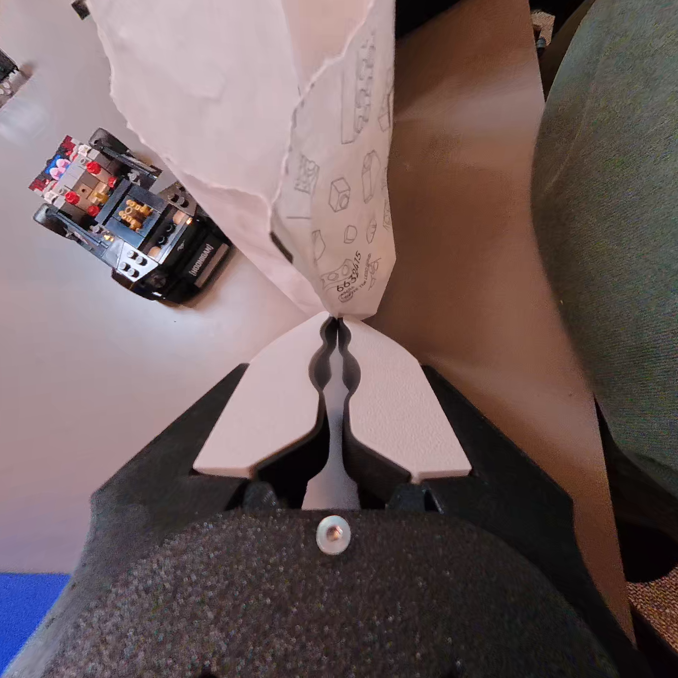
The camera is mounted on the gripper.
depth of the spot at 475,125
16.5 centimeters
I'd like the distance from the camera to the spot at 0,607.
16.2 centimeters
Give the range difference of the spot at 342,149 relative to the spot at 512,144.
-8.3 centimeters
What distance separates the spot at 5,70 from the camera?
26.6 centimeters
